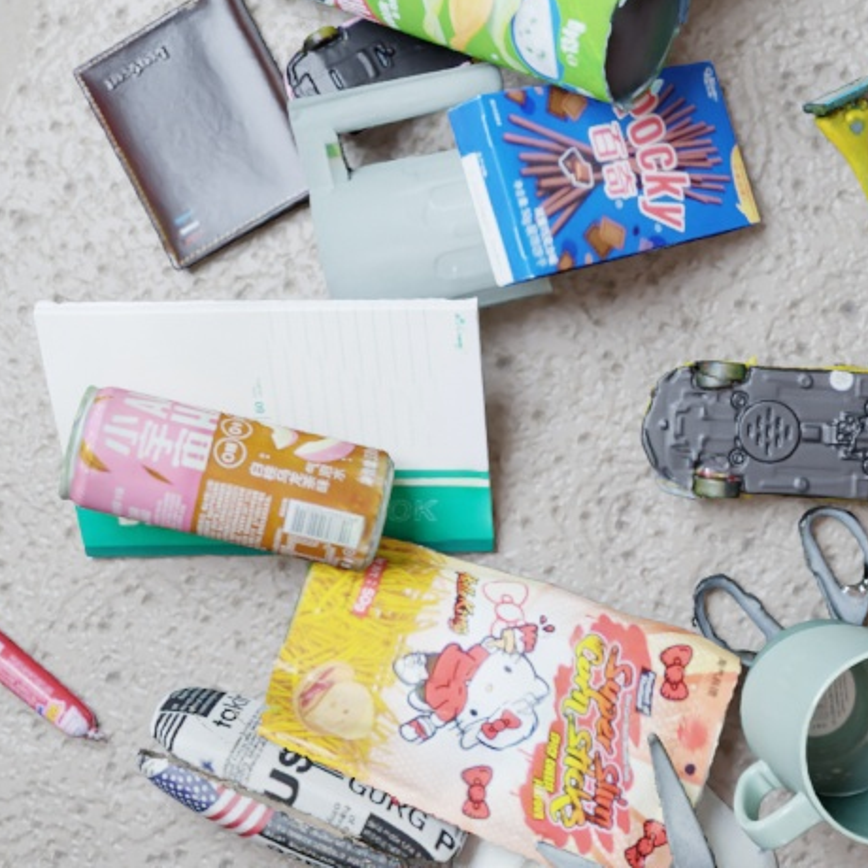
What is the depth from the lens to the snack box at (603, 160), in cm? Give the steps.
Opposite edges: (468, 191), (734, 126)
Actual size parallel to the image plane ≈ 12.8 cm
Size in pixels = √((734 − 468)² + (191 − 126)²) = 274 px
Focal length ≈ 1730 px
Depth = focal length × actual size / size in pixels = 1730 × 12.8 / 274 = 80.8 cm
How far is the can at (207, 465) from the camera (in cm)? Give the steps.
Opposite edges: (68, 440), (385, 514)
Actual size parallel to the image plane ≈ 15.1 cm
Size in pixels = √((385 − 68)² + (514 − 440)²) = 326 px
Depth = focal length × actual size / size in pixels = 1730 × 15.1 / 326 = 80.1 cm
